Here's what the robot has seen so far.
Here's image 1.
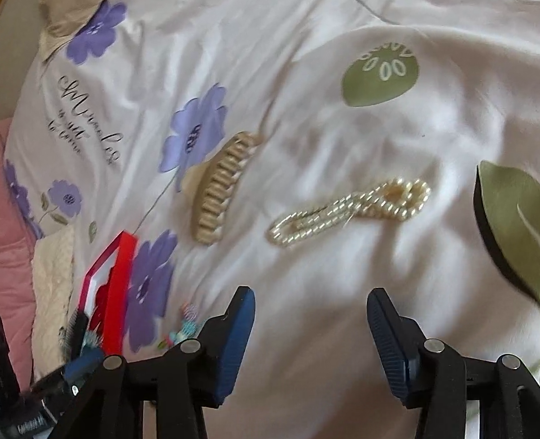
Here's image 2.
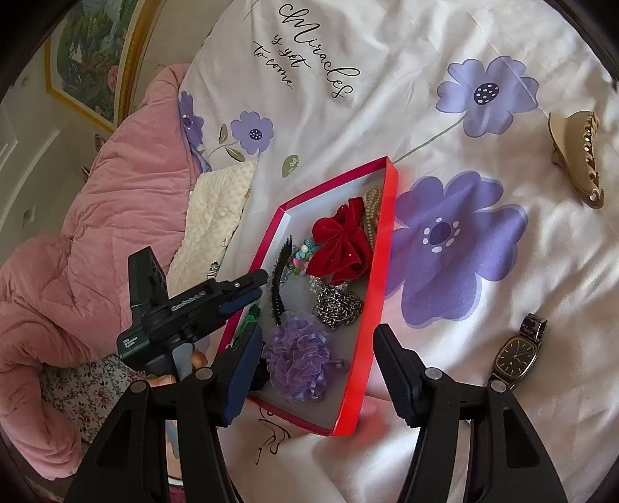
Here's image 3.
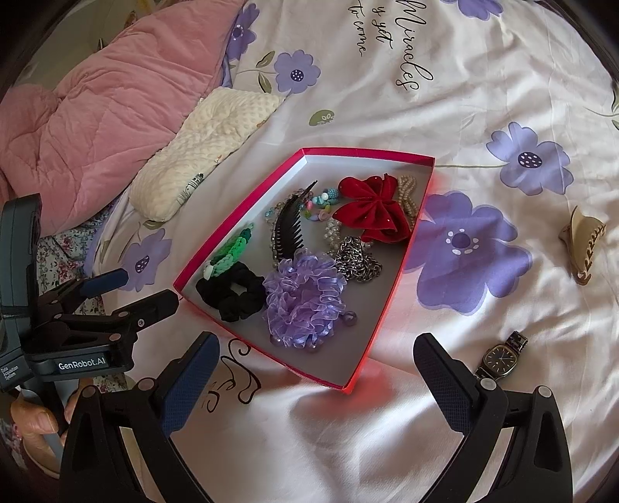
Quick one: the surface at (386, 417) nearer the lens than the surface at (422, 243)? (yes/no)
yes
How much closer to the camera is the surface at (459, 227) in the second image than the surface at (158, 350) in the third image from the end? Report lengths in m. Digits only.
0.088
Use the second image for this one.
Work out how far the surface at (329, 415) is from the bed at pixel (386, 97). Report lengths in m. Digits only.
0.425
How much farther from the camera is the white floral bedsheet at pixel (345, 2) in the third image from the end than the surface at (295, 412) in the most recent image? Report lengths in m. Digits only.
0.120
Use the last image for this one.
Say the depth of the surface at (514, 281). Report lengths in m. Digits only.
0.166
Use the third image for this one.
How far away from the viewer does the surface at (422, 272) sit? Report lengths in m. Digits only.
0.202
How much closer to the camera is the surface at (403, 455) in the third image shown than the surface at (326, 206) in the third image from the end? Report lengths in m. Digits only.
0.066
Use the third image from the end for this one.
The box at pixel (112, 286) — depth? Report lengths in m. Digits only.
0.338
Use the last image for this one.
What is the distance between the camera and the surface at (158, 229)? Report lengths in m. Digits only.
0.397
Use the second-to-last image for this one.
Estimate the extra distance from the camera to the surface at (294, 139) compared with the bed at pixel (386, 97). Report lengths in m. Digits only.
0.179
